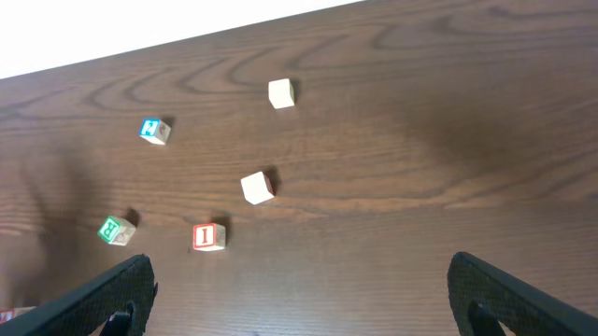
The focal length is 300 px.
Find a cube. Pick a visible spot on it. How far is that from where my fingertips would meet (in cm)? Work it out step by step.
Where the fingertips would meet: at (295, 277), depth ≈ 9.5 cm
Cube: at (154, 132), depth ≈ 46.4 cm
Ahead = object depth − fingertip depth = 46.4 − 9.5 = 36.9 cm
Right of the fingertips ≈ -21.7 cm
Down from the fingertips ≈ -8.8 cm
Distance = √(ahead² + right² + down²) = √(36.9² + (-21.7)² + (-8.8)²) = 43.7 cm
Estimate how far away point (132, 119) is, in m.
0.53
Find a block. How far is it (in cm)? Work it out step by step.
Position in the image: (208, 232)
Edge pixels: (193, 237), (225, 237)
Span in the image = 225 − 193 = 32 px
Actual span ≈ 4.0 cm
Distance = focal length × actual span ÷ span in the image = 300 × 4.0 ÷ 32 = 37.5 cm
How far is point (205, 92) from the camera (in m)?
0.51
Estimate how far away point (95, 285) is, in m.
0.08
